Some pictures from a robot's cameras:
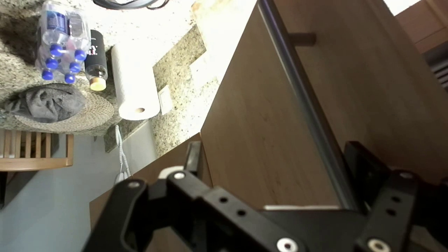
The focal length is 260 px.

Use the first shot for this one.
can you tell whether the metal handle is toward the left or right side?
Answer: Right.
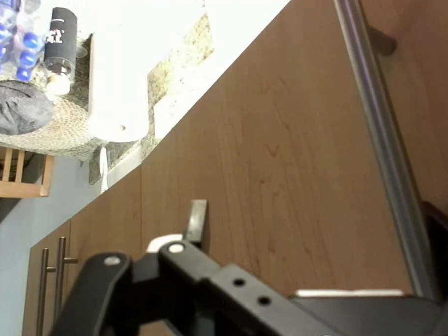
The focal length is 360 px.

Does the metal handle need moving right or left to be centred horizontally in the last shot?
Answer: Right.
